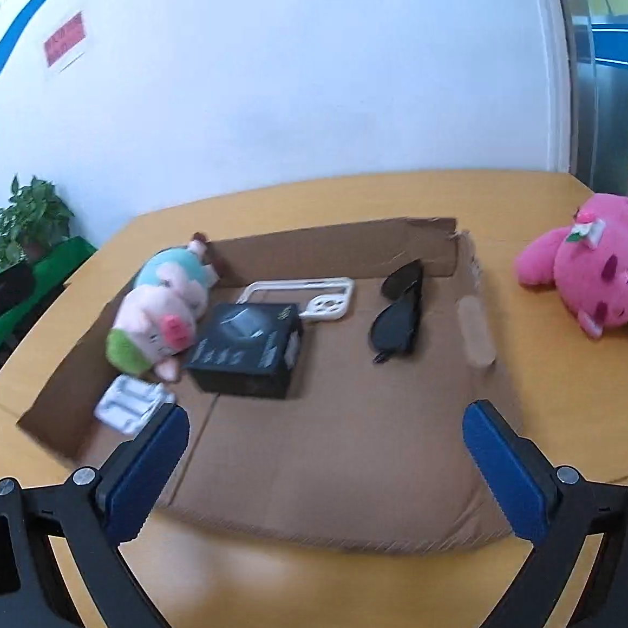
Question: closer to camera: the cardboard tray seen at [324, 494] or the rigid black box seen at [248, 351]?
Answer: cardboard tray

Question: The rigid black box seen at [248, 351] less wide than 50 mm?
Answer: No.

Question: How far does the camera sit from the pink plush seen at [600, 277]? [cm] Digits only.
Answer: 25.5

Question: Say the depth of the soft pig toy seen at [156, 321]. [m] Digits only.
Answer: 0.335

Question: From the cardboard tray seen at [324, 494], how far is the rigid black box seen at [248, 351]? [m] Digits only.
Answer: 0.151

